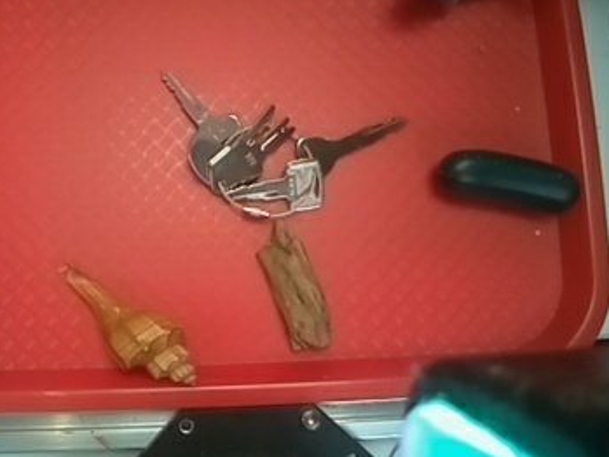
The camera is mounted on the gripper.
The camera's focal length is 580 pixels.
Q1. distance camera point (107, 342)
(Unit: centimeters)
A1. 27.5 centimetres

Q2. Is a shell in the frame? True or false?
A2. true

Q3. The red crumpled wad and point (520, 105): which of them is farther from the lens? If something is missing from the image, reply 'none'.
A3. none

